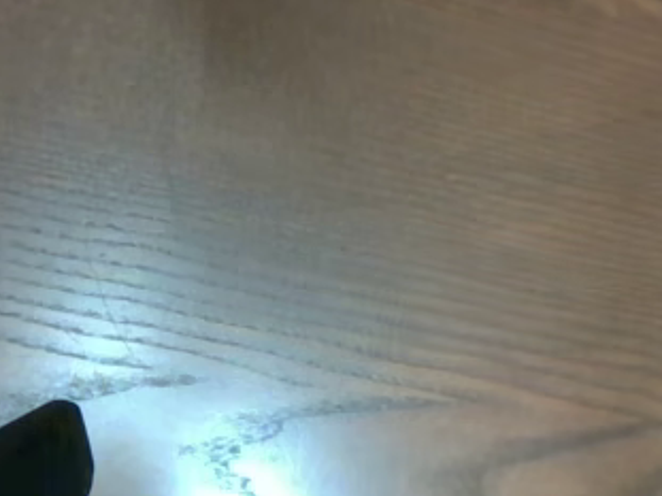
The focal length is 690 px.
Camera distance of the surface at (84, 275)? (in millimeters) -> 276 mm
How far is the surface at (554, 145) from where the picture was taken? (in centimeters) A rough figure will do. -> 29 cm
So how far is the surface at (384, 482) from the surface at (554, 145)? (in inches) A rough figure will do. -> 7 in
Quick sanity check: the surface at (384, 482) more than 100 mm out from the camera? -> yes
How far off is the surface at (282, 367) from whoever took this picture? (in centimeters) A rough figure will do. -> 29 cm
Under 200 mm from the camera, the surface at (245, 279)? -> no
